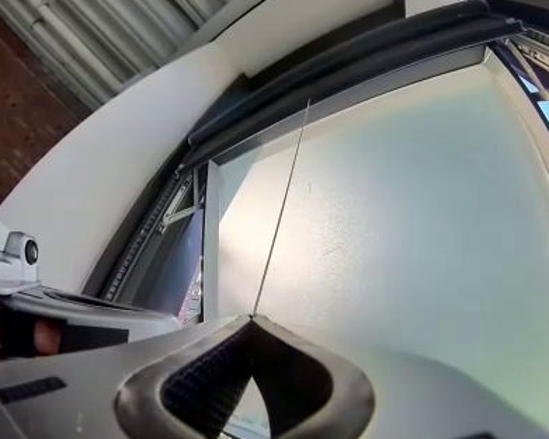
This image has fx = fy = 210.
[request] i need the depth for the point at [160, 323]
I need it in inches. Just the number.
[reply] 4.4
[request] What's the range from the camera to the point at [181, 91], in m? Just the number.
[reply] 0.688
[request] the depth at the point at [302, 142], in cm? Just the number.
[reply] 52.3
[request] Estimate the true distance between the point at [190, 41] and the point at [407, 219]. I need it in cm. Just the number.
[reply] 145.7
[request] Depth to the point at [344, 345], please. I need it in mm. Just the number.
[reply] 363
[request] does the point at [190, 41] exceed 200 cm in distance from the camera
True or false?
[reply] false
